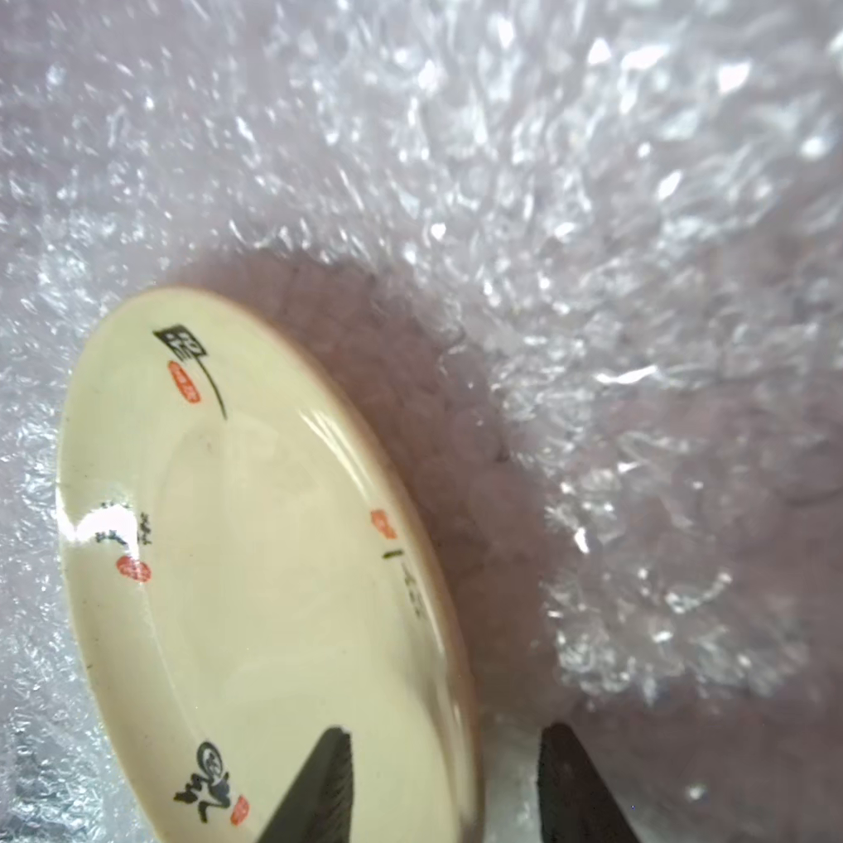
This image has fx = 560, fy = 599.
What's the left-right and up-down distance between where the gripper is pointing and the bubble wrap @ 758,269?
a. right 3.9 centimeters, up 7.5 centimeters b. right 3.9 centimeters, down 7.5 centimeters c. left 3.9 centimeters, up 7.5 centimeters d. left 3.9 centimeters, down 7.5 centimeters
a.
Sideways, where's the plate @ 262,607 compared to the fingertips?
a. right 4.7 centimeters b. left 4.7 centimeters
b.
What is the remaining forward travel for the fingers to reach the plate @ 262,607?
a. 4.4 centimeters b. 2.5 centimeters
a.
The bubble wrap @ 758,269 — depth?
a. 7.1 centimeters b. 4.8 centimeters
a.
